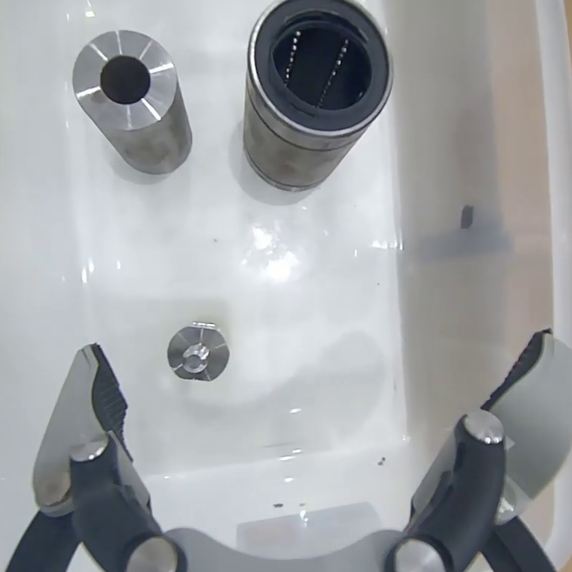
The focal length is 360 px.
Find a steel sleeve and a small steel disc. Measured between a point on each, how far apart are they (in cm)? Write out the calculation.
Steel sleeve: pixel (131, 101), depth ≈ 13.5 cm
Small steel disc: pixel (197, 352), depth ≈ 14.0 cm
Offset across the image ≈ 10.0 cm
Depth offset = 14.0 - 13.5 = 0.5 cm
Total distance = √(offset across the image² + depth offset²) = √(10.0² + 0.5²) = 10.0 cm
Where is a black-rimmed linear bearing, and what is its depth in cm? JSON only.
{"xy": [314, 89], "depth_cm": 15.3}
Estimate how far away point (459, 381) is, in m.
0.17
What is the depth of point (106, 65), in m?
0.13
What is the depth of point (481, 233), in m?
0.14
